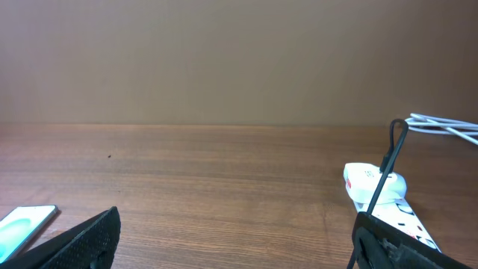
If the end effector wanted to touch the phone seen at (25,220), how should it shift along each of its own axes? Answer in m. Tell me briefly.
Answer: It's 0.306m left, 0.187m down and 0.189m forward.
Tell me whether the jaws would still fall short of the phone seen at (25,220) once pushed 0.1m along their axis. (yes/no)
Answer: Yes
